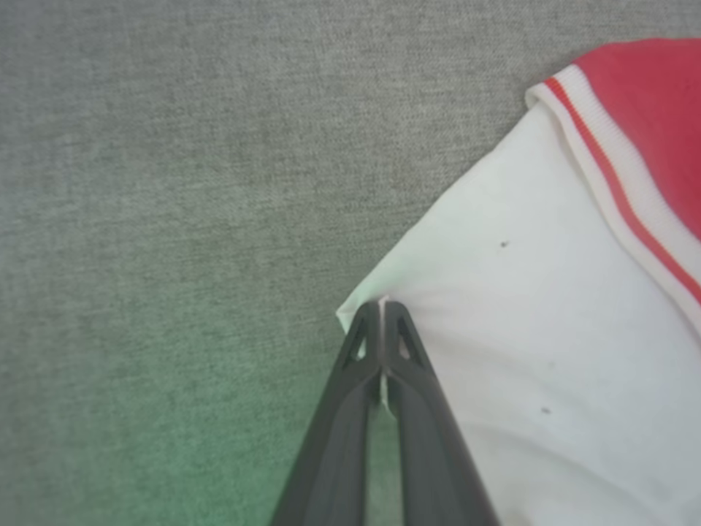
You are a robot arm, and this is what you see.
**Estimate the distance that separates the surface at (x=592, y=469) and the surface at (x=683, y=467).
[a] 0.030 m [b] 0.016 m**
a

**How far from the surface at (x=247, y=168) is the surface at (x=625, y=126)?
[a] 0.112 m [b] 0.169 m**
a

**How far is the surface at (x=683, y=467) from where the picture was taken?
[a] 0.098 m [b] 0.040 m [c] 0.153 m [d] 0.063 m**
a

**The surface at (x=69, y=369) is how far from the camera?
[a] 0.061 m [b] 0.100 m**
b

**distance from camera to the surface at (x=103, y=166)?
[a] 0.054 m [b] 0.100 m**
b

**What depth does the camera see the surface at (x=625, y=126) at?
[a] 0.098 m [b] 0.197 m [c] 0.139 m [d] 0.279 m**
a

